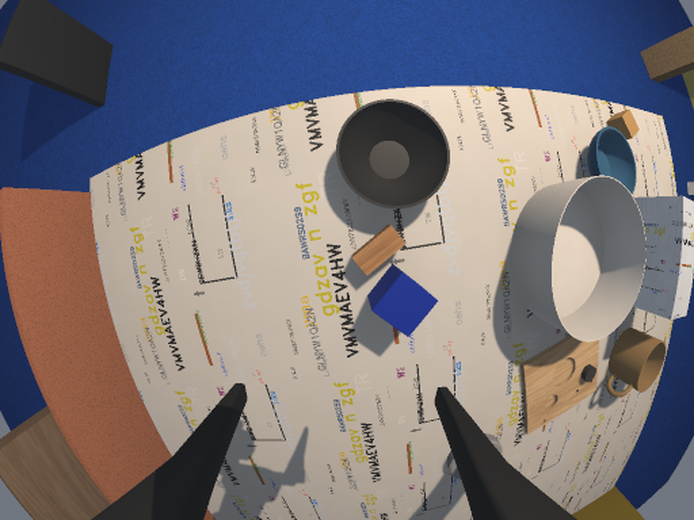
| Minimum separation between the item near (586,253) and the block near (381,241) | 13.9cm |
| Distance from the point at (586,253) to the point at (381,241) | 30.6cm |
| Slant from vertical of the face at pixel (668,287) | 1° |
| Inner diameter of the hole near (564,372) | 4.9cm |
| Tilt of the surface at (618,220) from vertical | 1° |
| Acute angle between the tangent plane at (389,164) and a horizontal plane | 0° |
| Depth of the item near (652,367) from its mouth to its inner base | 7.5cm |
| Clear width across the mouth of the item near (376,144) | 10.8cm |
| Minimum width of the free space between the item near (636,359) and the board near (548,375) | 2.0cm |
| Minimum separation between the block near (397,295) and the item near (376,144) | 5.8cm |
